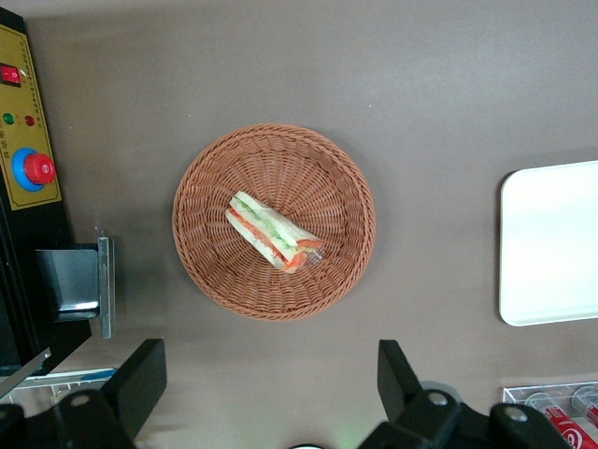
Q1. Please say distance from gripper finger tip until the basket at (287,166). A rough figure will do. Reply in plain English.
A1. Looks like 40 centimeters.

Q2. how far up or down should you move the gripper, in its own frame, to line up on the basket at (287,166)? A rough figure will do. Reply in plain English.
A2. The gripper should go 8 centimeters up.

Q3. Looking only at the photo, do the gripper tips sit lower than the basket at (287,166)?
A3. Yes.

